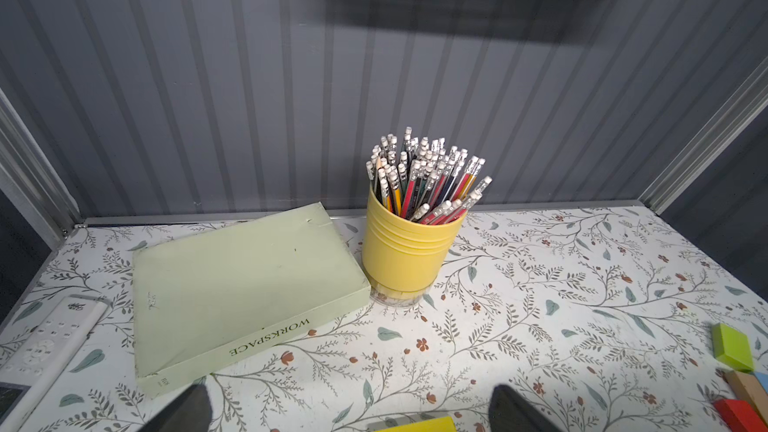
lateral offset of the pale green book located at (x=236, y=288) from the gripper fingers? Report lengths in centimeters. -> left: 14.0 centimeters
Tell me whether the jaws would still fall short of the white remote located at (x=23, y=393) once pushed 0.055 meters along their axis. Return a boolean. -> true
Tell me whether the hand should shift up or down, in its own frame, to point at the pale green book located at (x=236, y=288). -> down
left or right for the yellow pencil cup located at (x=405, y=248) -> right
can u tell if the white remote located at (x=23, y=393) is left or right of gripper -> left
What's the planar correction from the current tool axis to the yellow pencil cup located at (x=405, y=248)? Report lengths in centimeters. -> right: 6.5 centimeters; down: 7.7 centimeters
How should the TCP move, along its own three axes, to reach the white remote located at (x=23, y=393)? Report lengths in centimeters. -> left: 32.4 centimeters; down: 17.9 centimeters; forward: 13.0 centimeters
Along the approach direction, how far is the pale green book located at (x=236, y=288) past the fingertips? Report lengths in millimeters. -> 236 millimeters
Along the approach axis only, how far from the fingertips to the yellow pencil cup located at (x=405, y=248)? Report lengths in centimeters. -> 22.4 centimeters
